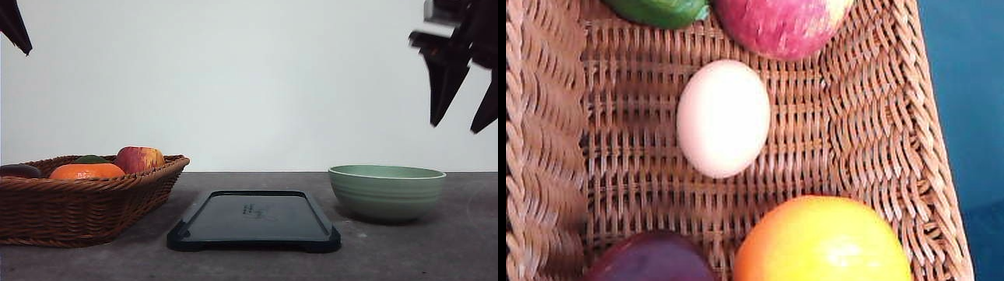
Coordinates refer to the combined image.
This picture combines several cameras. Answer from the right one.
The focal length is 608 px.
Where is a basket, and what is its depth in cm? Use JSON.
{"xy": [524, 206], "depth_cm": 22.6}
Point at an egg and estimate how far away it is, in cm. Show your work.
Location: (725, 116)
Edges: (724, 59), (724, 178)
Size in pixels = 178 − 59 = 119 px
Real size ≈ 5.7 cm
Depth = focal length × real size ÷ size in pixels = 608 × 5.7 ÷ 119 = 29.1 cm
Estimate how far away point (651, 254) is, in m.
0.229
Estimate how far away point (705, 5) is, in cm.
30.6
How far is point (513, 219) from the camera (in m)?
0.220
